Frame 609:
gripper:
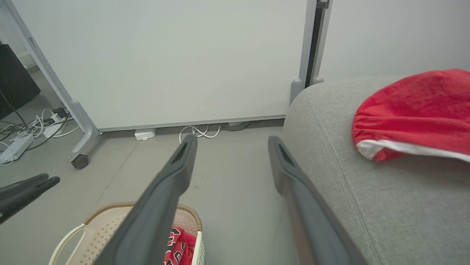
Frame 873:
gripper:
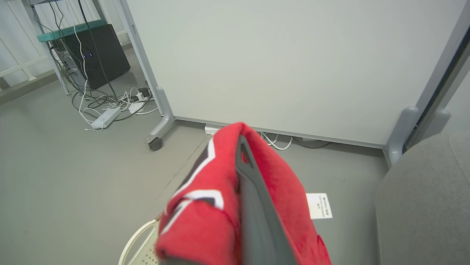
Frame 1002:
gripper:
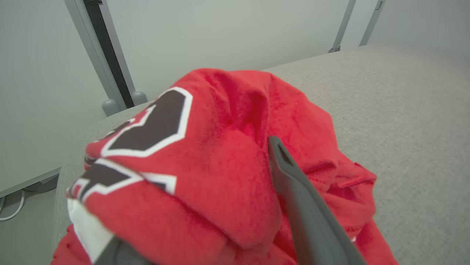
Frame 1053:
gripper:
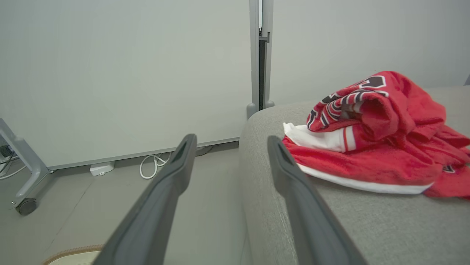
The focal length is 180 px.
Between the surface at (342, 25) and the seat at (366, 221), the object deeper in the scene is the surface at (342, 25).
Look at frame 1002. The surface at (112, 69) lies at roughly 458 mm from the camera.
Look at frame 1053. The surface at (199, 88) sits 671 mm from the camera.
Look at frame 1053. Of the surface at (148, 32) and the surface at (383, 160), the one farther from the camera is the surface at (148, 32).
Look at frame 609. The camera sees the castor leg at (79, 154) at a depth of 748 mm.
